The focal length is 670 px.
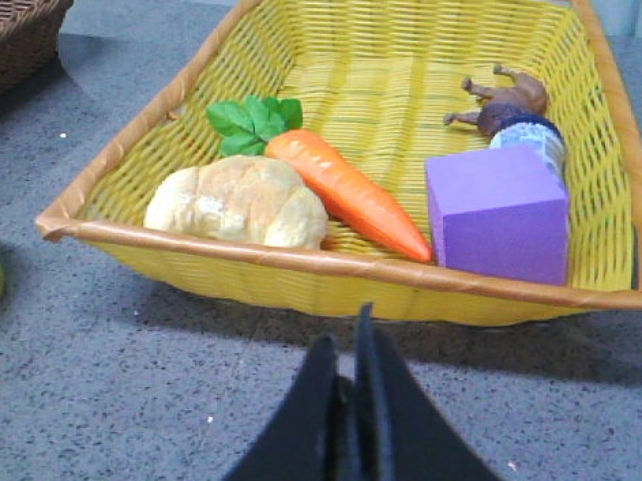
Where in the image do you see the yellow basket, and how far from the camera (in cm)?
(357, 278), 30.6 cm

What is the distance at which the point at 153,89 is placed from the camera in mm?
595

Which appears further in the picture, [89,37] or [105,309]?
[89,37]

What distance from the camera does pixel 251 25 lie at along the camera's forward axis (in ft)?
1.789

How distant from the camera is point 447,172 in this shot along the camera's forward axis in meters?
0.354

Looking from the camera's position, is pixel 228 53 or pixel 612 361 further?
pixel 228 53

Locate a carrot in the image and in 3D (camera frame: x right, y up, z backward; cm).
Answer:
(350, 194), at (1.8, 2.7, -39.5)

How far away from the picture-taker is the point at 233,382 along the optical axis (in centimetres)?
33.2

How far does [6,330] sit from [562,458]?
282mm

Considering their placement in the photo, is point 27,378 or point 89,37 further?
point 89,37

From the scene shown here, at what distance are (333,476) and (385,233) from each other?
0.293 metres

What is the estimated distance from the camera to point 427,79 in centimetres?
58.3

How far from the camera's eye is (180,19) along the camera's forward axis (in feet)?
2.431

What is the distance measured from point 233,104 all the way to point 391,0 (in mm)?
214

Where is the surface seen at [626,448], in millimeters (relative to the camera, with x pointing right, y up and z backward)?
(135, -92, -301)

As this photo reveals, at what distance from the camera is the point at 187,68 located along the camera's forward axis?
1.566 ft

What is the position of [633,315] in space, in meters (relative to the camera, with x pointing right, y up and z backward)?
(0.170, -0.041, -0.366)

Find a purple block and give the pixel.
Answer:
(496, 215)

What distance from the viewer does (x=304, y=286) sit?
324 mm

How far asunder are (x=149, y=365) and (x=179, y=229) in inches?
2.73

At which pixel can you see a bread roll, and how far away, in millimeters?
(237,200), 356 millimeters
